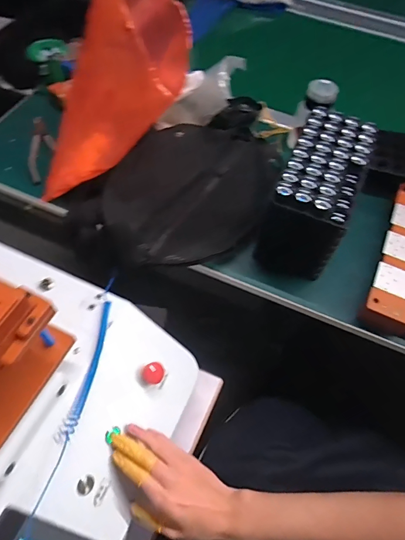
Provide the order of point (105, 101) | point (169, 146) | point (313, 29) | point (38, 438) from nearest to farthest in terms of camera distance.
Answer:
point (38, 438) → point (105, 101) → point (169, 146) → point (313, 29)

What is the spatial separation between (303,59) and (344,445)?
869mm

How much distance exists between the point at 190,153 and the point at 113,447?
0.434 meters

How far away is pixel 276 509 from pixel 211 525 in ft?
0.263

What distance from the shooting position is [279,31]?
96.7 centimetres

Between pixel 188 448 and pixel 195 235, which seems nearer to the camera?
pixel 195 235

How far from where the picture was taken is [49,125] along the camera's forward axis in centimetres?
67.3

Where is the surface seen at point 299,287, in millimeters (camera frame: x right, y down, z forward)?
(139, 25, 549)

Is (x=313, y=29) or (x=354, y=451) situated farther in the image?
(x=313, y=29)

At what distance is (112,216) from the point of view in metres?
0.540

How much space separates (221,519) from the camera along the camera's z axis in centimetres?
46.3

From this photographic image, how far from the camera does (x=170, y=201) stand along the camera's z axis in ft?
1.928

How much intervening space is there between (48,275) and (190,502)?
0.347 m

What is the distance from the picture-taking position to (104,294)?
529 millimetres

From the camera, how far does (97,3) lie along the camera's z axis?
1.535 feet

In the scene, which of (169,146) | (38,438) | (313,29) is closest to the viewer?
(38,438)

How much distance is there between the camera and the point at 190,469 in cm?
48.6

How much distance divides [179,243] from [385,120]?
47.4 cm

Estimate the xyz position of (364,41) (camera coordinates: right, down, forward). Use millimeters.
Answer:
(319, -448, 738)

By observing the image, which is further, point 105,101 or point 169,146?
point 169,146

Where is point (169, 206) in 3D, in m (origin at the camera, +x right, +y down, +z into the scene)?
(-0.051, -0.098, 0.582)

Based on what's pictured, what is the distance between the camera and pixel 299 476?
57.3cm

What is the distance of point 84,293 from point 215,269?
18.5cm
